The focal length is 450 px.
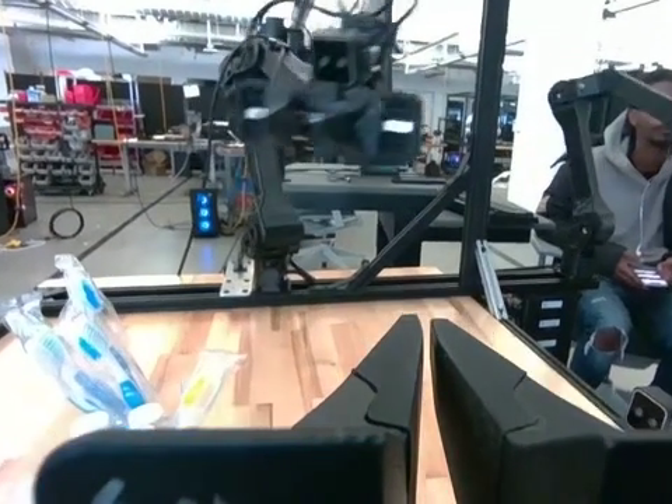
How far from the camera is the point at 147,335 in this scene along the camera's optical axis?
660mm

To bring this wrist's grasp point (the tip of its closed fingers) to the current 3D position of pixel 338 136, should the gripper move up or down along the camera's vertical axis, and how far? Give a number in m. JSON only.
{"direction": "up", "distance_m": 0.125}

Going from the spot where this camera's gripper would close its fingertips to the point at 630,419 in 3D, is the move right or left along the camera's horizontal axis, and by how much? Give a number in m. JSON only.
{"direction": "right", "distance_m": 0.285}

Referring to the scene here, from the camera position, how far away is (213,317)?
2.343ft

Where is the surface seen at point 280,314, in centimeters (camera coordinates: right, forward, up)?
(-8.5, 72.5, -9.8)

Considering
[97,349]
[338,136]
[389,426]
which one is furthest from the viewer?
[338,136]

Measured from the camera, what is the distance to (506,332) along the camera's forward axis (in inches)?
26.02

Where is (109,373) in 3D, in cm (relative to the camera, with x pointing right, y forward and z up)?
(-15.3, 32.5, -8.3)

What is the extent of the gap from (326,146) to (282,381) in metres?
0.285

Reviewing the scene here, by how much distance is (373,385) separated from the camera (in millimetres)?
70

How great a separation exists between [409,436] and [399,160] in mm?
384

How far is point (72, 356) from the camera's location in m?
0.302

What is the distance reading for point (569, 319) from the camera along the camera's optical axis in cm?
83.7

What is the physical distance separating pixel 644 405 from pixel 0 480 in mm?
590

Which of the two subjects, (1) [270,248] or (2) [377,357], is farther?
(1) [270,248]

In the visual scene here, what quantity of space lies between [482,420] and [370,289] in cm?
72.5

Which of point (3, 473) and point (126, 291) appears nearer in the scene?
point (3, 473)

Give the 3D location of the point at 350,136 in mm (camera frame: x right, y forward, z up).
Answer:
(14, 414, 105)

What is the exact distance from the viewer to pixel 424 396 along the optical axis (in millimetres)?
507

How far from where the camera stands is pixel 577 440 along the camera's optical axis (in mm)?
41

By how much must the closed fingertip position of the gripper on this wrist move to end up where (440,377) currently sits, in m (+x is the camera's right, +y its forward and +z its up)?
(0.000, -0.016, -0.006)

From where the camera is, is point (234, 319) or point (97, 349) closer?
point (97, 349)

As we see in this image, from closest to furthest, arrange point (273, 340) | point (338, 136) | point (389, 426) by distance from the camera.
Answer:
point (389, 426), point (338, 136), point (273, 340)

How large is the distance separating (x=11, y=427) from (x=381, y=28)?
538 mm

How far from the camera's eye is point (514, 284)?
801 mm

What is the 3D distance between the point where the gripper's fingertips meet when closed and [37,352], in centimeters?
27.7

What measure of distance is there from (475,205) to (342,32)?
1.413ft
